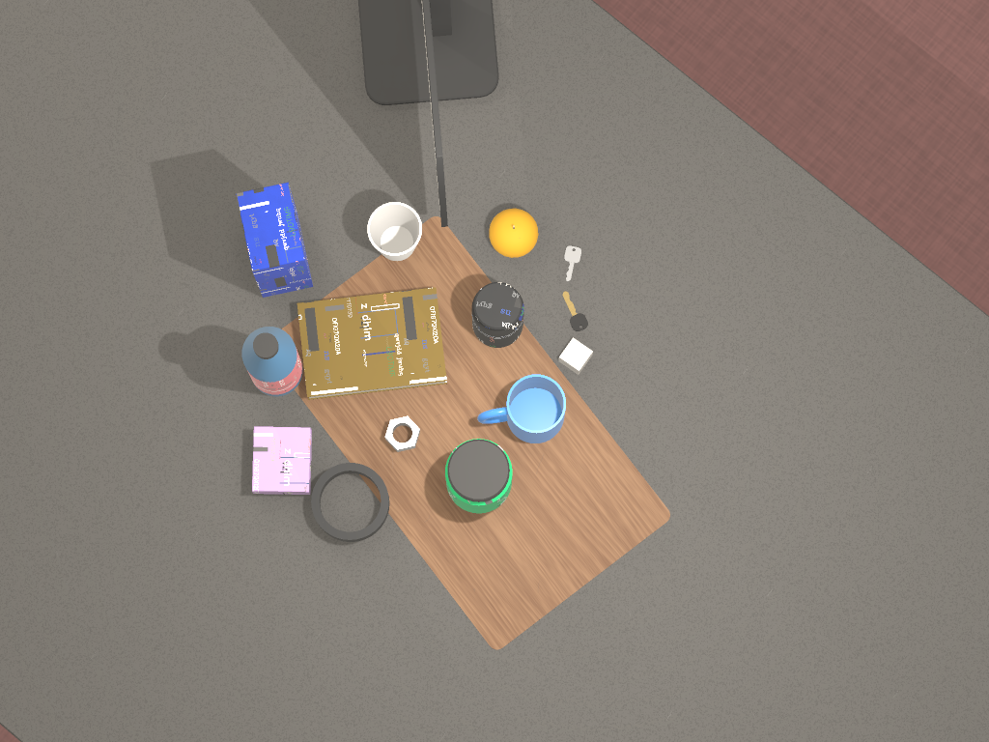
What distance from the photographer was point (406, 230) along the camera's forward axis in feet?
12.202

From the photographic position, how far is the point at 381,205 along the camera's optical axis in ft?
11.958

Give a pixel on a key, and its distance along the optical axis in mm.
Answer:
(576, 317), 3702 mm

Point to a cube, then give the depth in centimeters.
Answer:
(576, 356), 366.7 centimeters

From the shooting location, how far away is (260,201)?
11.674ft

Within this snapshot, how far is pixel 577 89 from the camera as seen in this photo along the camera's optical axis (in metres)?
3.754

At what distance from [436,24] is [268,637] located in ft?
2.595

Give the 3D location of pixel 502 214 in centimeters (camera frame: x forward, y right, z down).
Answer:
(367.8, 1.0, -19.4)

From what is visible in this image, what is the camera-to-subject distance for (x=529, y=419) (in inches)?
144.85

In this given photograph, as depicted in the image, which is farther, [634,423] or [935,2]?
[935,2]

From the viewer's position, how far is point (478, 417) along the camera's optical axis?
362.4cm

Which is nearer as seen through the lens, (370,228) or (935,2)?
(370,228)

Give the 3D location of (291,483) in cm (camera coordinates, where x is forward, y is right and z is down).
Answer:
(364.2, -25.0, 13.9)

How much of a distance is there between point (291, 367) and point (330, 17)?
1.615 feet

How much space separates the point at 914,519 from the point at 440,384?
61.1 cm

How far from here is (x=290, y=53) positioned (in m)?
3.762

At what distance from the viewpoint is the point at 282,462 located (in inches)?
143.57

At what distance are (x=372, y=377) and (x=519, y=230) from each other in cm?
25.8
